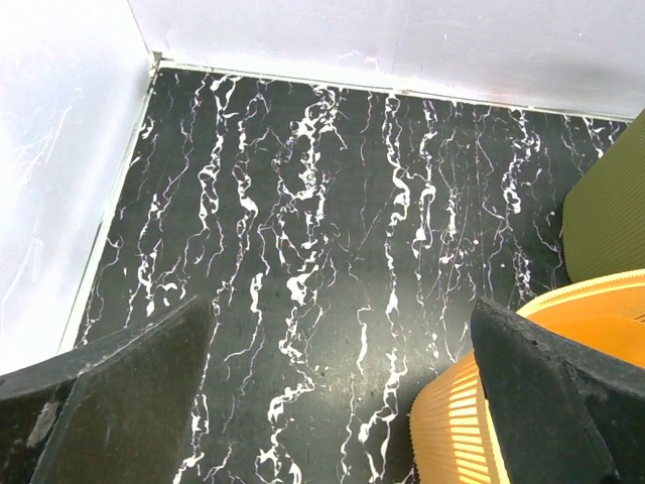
Q: Checking: how far is the white wall at (18,151) from my camera right now?
[A] 26.6 cm
[B] 46.0 cm
[C] 79.3 cm
A: B
Q: Depth check: is pixel (97,41) in front of pixel (270,454) from the camera's point of view?
[A] Yes
[B] No
A: B
Q: Distance of the white wall at (18,151) relative to pixel (4,323)?
[A] 38.6 cm
[B] 17.8 cm
A: B
Q: Please tell me the depth of pixel (4,323) as seen from the camera.
[A] 82.9 cm
[B] 46.4 cm
A: B
Q: need distance pixel (270,454) to pixel (247,386)
[A] 8.0 cm
[B] 11.7 cm
A: A
Q: Say how far pixel (36,163) is from pixel (18,109).
[A] 6.0 cm
[B] 11.5 cm
[C] 22.2 cm
A: A
Q: Which has the larger distance to the camera, pixel (247,386) or pixel (550,394)?
[A] pixel (247,386)
[B] pixel (550,394)
A: A
